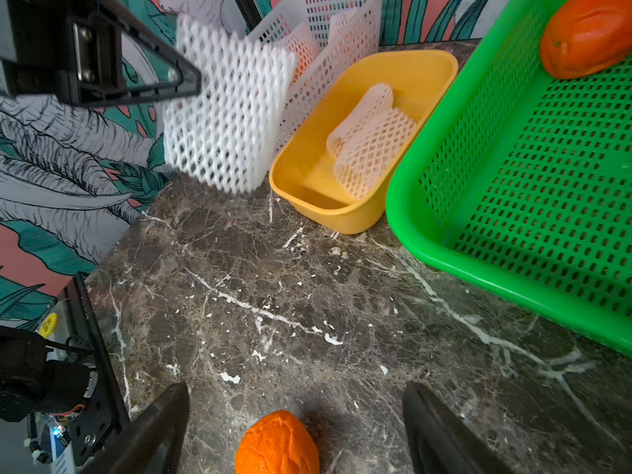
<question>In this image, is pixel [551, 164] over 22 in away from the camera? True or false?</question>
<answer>False</answer>
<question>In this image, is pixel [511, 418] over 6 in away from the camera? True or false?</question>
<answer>True</answer>
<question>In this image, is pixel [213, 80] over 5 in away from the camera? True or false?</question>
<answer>True</answer>
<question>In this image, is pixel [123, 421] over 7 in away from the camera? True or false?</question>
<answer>True</answer>
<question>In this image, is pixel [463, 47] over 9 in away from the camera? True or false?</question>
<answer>True</answer>
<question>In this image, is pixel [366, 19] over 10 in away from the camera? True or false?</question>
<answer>True</answer>
